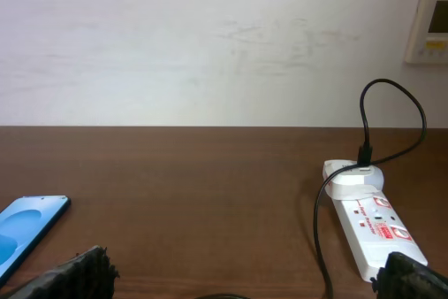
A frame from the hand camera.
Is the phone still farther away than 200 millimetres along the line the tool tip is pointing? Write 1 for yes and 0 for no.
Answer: 0
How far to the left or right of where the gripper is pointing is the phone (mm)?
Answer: 273 to the left
